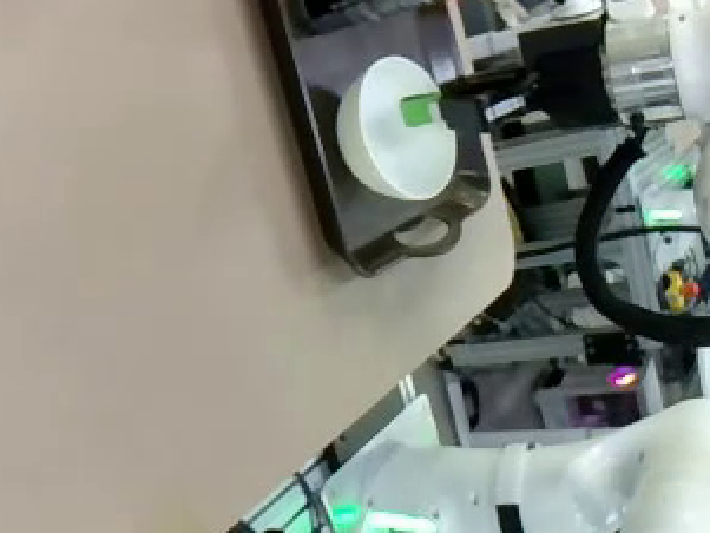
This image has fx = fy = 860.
Between the spot at (300, 324) and the spot at (484, 376), the lens is nearest to the spot at (300, 324).
In this image, the depth of the spot at (244, 258) is roughly 668 millimeters.
The real-world distance between the spot at (244, 258) and the spot at (272, 140) is approximately 117 millimeters.
A straight line from the spot at (246, 163) to the spot at (166, 29) would be 131 millimeters long.
From the spot at (484, 376) to the spot at (97, 187) it is 2565 millimeters.
In the comparison between the spot at (272, 140) and the spot at (97, 187), the closer to the camera is the spot at (97, 187).
